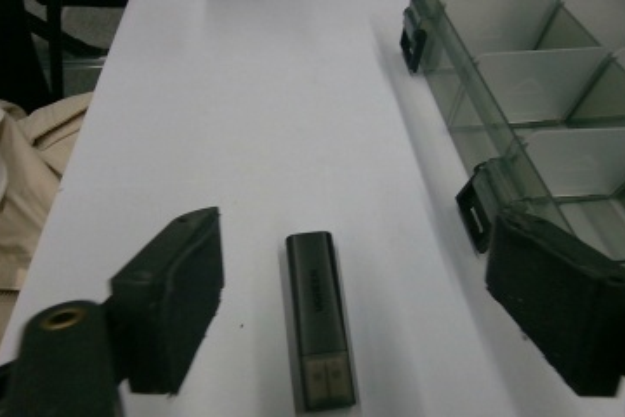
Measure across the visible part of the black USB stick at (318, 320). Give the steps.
True size ≈ 1.7 cm
Edges: (295, 323), (343, 317)
Size in the image = √((343 - 295)² + (323 - 317)²) = 48 px
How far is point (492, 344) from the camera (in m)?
0.133
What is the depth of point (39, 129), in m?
0.294
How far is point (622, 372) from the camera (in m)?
0.066
